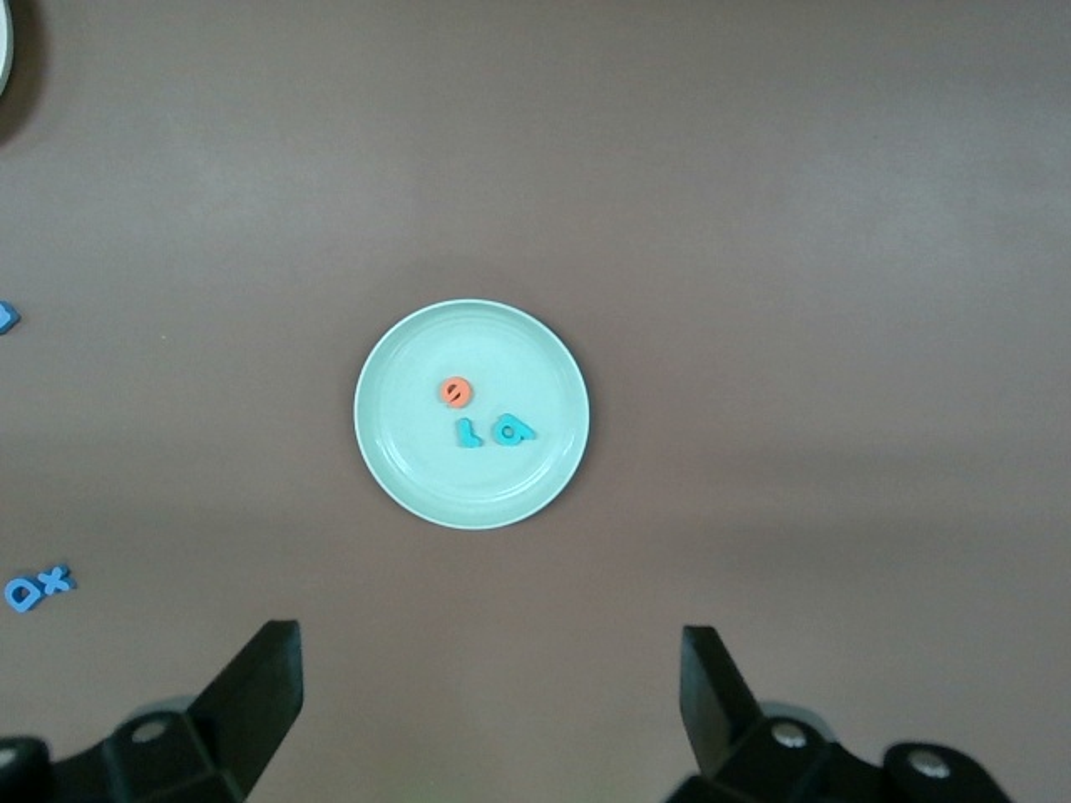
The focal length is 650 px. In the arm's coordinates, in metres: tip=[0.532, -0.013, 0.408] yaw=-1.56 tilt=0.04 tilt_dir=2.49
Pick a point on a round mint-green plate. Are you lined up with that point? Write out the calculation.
Round mint-green plate: pixel (425, 459)
Going straight down, the gripper lands at: (534, 404)
Error right in the image ≈ -0.097 m
Error up in the image ≈ -0.048 m
Image right, in the arm's axes = (cos(yaw), sin(yaw)) = (cos(-1.56), sin(-1.56)) = (0.011, -1.000)
Image up, in the arm's axes = (-sin(yaw), cos(yaw)) = (1.000, 0.011)
Move = error right × image right + error up × image up = -0.097 × (0.011, -1.000) + (-0.048) × (1.000, 0.011) = (-0.049, 0.096) m
Goal = tip + move = (0.532, -0.013) + (-0.049, 0.096) = (0.483, 0.083) m
Length of the move = √((-0.049)² + 0.096²) = 0.108 m
Lined up (within 0.02 m)? 0.108 ≥ 0.02, so no
